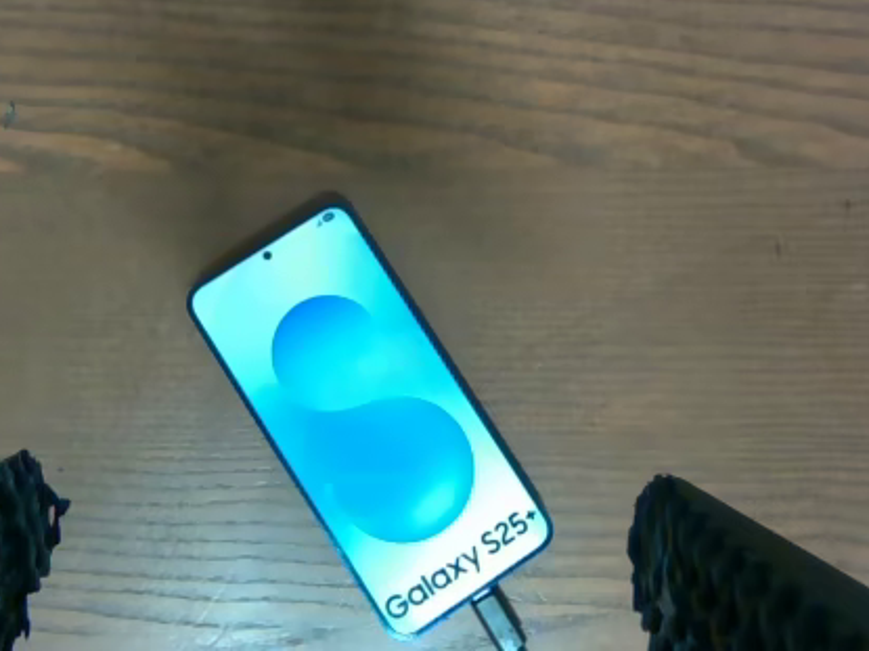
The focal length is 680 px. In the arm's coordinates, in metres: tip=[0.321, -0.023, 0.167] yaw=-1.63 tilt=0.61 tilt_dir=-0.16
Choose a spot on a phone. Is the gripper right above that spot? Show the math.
Phone: pixel (400, 463)
Where the gripper would land: (310, 427)
Gap right in the picture ≈ 0.034 m
Gap up in the picture ≈ -0.013 m
Picture right, in the arm's axes = (cos(yaw), sin(yaw)) = (cos(-1.63), sin(-1.63)) = (-0.059, -0.998)
Picture up, in the arm's axes = (-sin(yaw), cos(yaw)) = (0.998, -0.059)
Move = gap right × picture right + gap up × picture up = 0.034 × (-0.059, -0.998) + (-0.013) × (0.998, -0.059) = (-0.015, -0.033) m
Target = tip + move = (0.321, -0.023) + (-0.015, -0.033) = (0.306, -0.056) m
Length of the move = √((-0.015)² + (-0.033)²) = 0.036 m
Lined up (within 0.02 m)? 0.036 ≥ 0.02, so no
